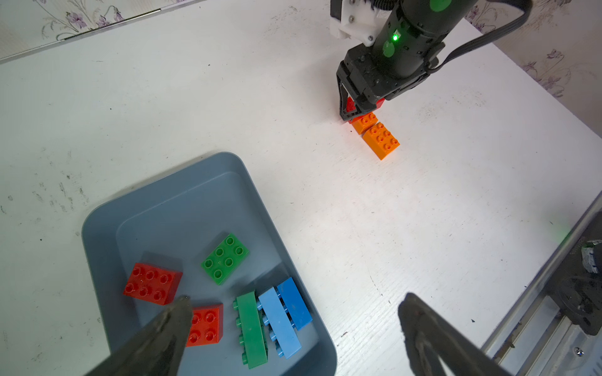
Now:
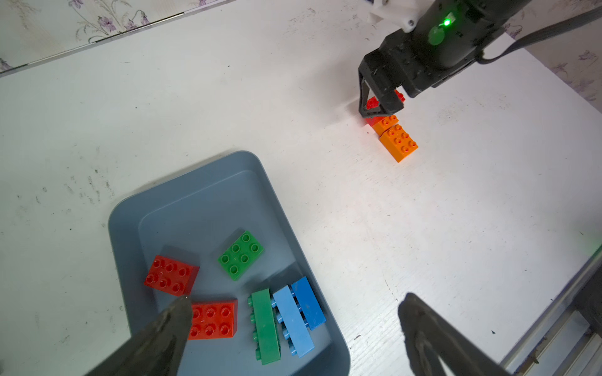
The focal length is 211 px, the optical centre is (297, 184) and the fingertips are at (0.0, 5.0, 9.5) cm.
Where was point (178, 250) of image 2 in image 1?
[159, 256]
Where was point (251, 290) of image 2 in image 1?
[237, 293]
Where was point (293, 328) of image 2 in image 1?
[279, 330]
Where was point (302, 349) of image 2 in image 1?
[289, 350]
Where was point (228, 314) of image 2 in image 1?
[213, 320]
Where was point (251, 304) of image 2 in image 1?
[237, 307]
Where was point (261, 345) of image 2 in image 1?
[247, 349]
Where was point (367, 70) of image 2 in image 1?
[343, 74]
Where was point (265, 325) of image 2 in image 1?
[251, 328]
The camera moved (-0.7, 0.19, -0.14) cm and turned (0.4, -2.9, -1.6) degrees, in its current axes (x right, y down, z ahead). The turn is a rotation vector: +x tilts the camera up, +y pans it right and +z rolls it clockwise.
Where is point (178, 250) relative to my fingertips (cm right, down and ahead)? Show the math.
In image 1: (159, 256)
Lens distortion: small
With the camera's turn undone = (159, 256) rotated by (-0.4, 2.9, 1.6) degrees = (172, 252)
Parallax in x = 172 - 178 = -6 px, too small to triangulate
Depth ≈ 27.0 cm
Right of the camera ≈ -15.2 cm
Down from the camera ≈ 7.9 cm
Offset = (right, down, depth) - fingertips = (-15.2, 7.9, 27.0) - (0.0, 5.0, 9.5) = (-15.2, 2.9, 17.5) cm
Between the fingers? no
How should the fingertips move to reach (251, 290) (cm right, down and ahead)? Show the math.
In image 1: (237, 293)
Lens distortion: small
With the camera's turn undone = (237, 293) rotated by (-0.4, 2.9, 1.6) degrees = (245, 292)
Parallax in x = 245 - 251 = -6 px, too small to triangulate
Depth ≈ 26.0 cm
Right of the camera ≈ -5.6 cm
Down from the camera ≈ 12.2 cm
Offset = (right, down, depth) - fingertips = (-5.6, 12.2, 26.0) - (0.0, 5.0, 9.5) = (-5.6, 7.2, 16.5) cm
Between the fingers? no
